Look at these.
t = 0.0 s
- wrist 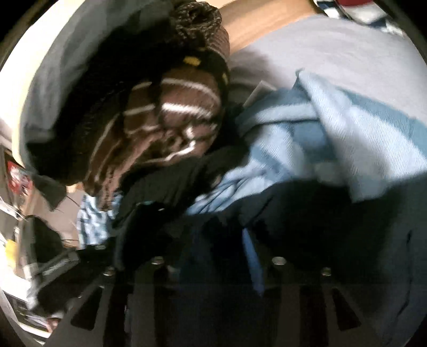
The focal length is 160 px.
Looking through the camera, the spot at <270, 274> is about 2.9 inches away.
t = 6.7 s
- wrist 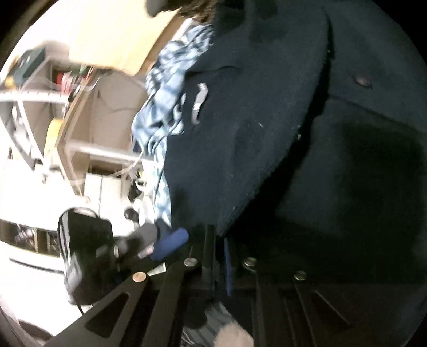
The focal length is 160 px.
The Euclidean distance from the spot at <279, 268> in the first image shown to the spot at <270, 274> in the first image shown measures 0.3 inches.
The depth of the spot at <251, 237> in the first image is 4.5 inches.
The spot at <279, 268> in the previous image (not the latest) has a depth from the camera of 3.0 inches.
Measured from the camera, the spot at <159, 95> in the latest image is 11.8 inches away.
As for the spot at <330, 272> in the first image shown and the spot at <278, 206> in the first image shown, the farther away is the spot at <278, 206> in the first image shown.
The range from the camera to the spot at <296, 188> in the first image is 4.7 inches.
